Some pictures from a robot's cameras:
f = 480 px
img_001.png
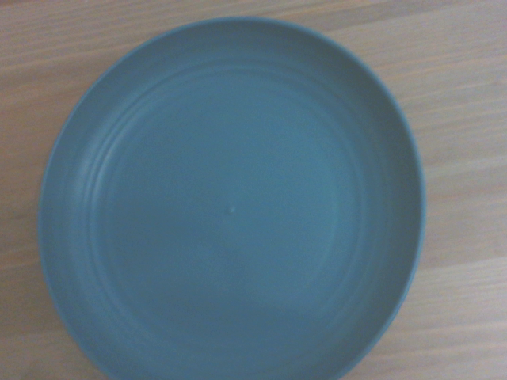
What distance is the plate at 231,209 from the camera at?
about 26.7 cm
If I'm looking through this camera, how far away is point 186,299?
about 26.0 cm
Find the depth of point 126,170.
about 27.5 cm
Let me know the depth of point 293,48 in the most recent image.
about 27.6 cm
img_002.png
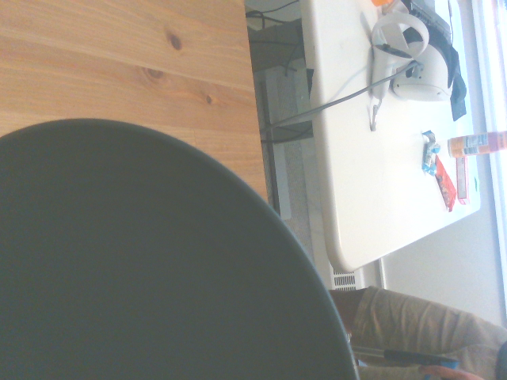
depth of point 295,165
about 219.6 cm
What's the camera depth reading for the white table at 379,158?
about 82.1 cm
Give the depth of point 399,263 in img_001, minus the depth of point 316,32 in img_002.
-40.0 cm
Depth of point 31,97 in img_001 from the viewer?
about 29.2 cm
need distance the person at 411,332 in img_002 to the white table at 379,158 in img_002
about 60.8 cm
